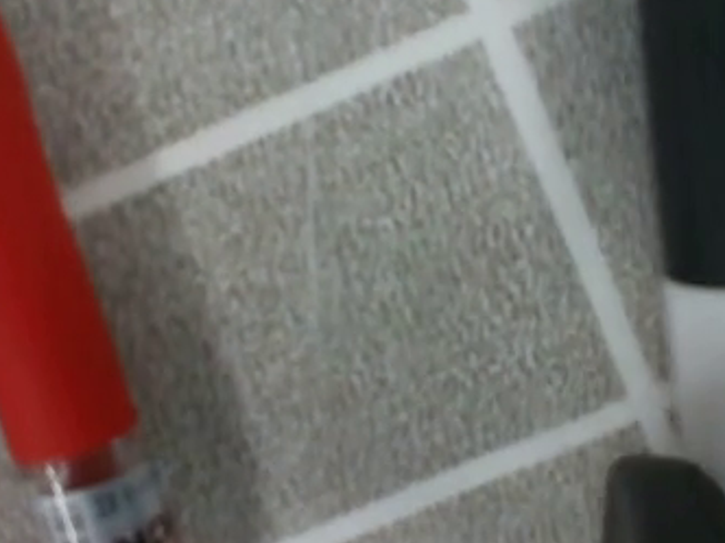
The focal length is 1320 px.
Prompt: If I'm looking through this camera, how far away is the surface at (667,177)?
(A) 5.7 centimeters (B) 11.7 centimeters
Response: B

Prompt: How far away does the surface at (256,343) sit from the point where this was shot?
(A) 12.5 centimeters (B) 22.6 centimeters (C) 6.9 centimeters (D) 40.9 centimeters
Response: A

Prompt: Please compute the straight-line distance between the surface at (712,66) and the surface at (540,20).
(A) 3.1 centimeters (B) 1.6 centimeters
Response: B

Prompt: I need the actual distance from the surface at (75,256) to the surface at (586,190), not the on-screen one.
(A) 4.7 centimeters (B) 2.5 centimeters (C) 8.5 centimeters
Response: A

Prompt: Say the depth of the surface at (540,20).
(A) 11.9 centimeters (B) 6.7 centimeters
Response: A

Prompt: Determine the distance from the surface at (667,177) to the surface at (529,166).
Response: 1.2 centimeters.

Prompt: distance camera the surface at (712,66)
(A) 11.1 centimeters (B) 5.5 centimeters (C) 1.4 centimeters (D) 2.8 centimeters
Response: A

